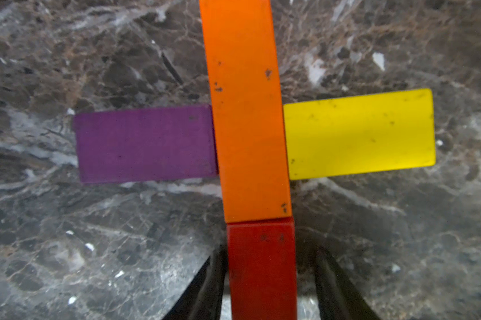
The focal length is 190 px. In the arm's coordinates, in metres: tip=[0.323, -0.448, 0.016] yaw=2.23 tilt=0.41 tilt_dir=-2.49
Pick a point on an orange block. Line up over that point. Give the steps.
Orange block: pixel (246, 101)
Spot straight below the gripper: (266, 256)
Offset right in the image ≈ -0.008 m
Offset up in the image ≈ 0.070 m
Image right, in the arm's axes = (cos(yaw), sin(yaw)) = (cos(2.23), sin(2.23)) = (-0.612, 0.790)
Image up, in the arm's axes = (-sin(yaw), cos(yaw)) = (-0.790, -0.612)
Move = offset right · image right + offset up · image up = -0.008 · (-0.612, 0.790) + 0.070 · (-0.790, -0.612) = (-0.050, -0.049) m
Goal = tip + move = (0.323, -0.448) + (-0.050, -0.049) = (0.273, -0.497) m
Distance to move = √((-0.050)² + (-0.049)²) = 0.070 m
Lined up before moving (within 0.02 m)? 0.070 ≥ 0.02, so no
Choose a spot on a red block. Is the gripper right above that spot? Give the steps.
Red block: pixel (262, 272)
Spot straight below the gripper: (266, 256)
Offset right in the image ≈ -0.002 m
Offset up in the image ≈ 0.001 m
Image right, in the arm's axes = (cos(yaw), sin(yaw)) = (cos(2.23), sin(2.23)) = (-0.612, 0.790)
Image up, in the arm's axes = (-sin(yaw), cos(yaw)) = (-0.790, -0.612)
Move = offset right · image right + offset up · image up = -0.002 · (-0.612, 0.790) + 0.001 · (-0.790, -0.612) = (0.000, -0.002) m
Goal = tip + move = (0.323, -0.448) + (0.000, -0.002) = (0.323, -0.450) m
Distance to move = √(0.000² + (-0.002)²) = 0.002 m
Lined up (within 0.02 m)? 0.002 < 0.02, so yes
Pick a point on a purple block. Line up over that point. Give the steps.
Purple block: pixel (146, 143)
Spot straight below the gripper: (266, 256)
Offset right in the image ≈ -0.050 m
Offset up in the image ≈ 0.053 m
Image right, in the arm's axes = (cos(yaw), sin(yaw)) = (cos(2.23), sin(2.23)) = (-0.612, 0.790)
Image up, in the arm's axes = (-sin(yaw), cos(yaw)) = (-0.790, -0.612)
Move = offset right · image right + offset up · image up = -0.050 · (-0.612, 0.790) + 0.053 · (-0.790, -0.612) = (-0.011, -0.072) m
Goal = tip + move = (0.323, -0.448) + (-0.011, -0.072) = (0.312, -0.520) m
Distance to move = √((-0.011)² + (-0.072)²) = 0.073 m
Lined up before moving (within 0.02 m)? 0.073 ≥ 0.02, so no
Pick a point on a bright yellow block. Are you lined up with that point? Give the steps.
Bright yellow block: pixel (360, 133)
Spot straight below the gripper: (266, 256)
Offset right in the image ≈ 0.038 m
Offset up in the image ≈ 0.057 m
Image right, in the arm's axes = (cos(yaw), sin(yaw)) = (cos(2.23), sin(2.23)) = (-0.612, 0.790)
Image up, in the arm's axes = (-sin(yaw), cos(yaw)) = (-0.790, -0.612)
Move = offset right · image right + offset up · image up = 0.038 · (-0.612, 0.790) + 0.057 · (-0.790, -0.612) = (-0.068, -0.005) m
Goal = tip + move = (0.323, -0.448) + (-0.068, -0.005) = (0.255, -0.453) m
Distance to move = √((-0.068)² + (-0.005)²) = 0.068 m
Lined up (within 0.02 m)? 0.068 ≥ 0.02, so no
